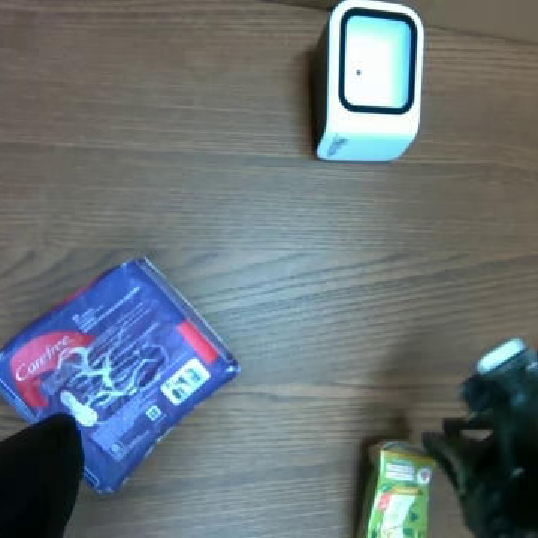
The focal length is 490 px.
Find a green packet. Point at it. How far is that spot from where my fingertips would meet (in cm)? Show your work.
Where the fingertips would meet: at (324, 442), depth ≈ 9.5 cm
Green packet: at (401, 513), depth ≈ 41.3 cm
Forward = object depth − fingertip depth = 41.3 − 9.5 = 31.8 cm
Right of the fingertips ≈ 6.3 cm
Down from the fingertips ≈ 17.4 cm
Straight-line distance = √(forward² + right² + down²) = √(31.8² + 6.3² + 17.4²) = 36.8 cm
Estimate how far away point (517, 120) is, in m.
0.557
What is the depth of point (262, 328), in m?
0.438
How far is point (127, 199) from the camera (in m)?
0.420
